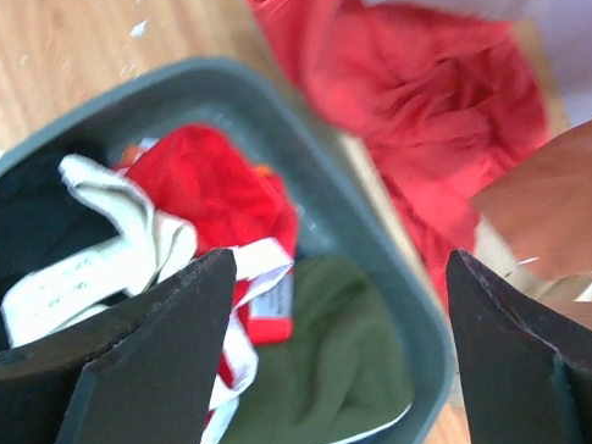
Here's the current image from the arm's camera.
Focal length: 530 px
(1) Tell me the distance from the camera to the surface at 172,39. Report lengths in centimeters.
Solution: 44.4
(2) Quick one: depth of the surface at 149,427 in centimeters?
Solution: 9.3
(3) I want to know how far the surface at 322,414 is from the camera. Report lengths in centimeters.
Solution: 37.9
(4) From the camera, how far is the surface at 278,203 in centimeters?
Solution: 35.8
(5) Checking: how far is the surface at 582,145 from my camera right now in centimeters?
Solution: 31.4
